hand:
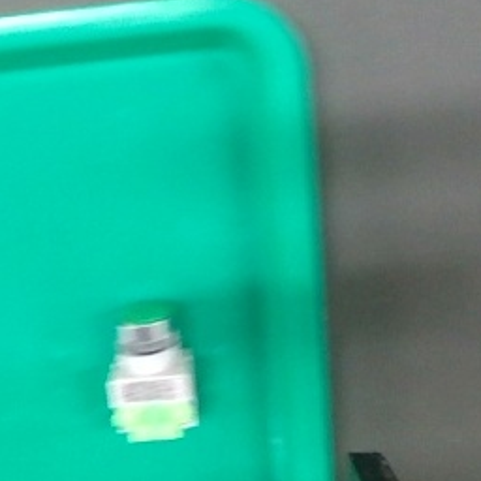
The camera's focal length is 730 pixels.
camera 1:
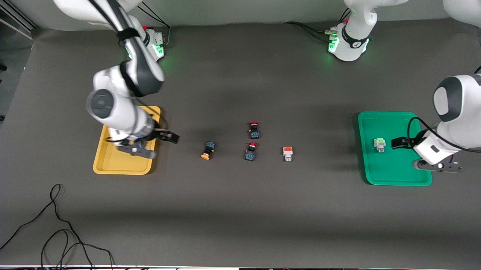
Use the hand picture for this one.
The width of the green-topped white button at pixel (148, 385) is 1.5 inches.
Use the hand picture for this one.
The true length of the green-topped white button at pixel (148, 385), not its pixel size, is 2.5 inches.
